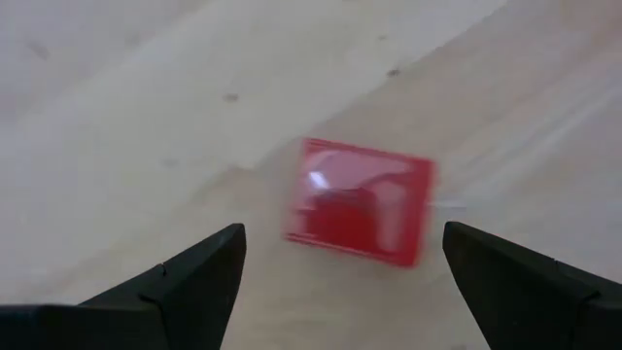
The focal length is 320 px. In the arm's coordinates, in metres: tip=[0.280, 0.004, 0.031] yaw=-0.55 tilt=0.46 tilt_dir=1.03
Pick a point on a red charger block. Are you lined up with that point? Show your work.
Red charger block: pixel (362, 194)
Where the gripper would land: (334, 227)
Error right in the image ≈ 0.014 m
Error up in the image ≈ 0.016 m
Image right, in the arm's axes = (cos(yaw), sin(yaw)) = (cos(-0.55), sin(-0.55)) = (0.853, -0.523)
Image up, in the arm's axes = (-sin(yaw), cos(yaw)) = (0.523, 0.853)
Move = error right * image right + error up * image up = 0.014 * (0.853, -0.523) + 0.016 * (0.523, 0.853) = (0.020, 0.006) m
Target = tip + move = (0.280, 0.004) + (0.020, 0.006) = (0.300, 0.010) m
Length of the move = sqrt(0.020^2 + 0.006^2) = 0.021 m
Lined up (within 0.02 m)? 0.021 >= 0.02, so no
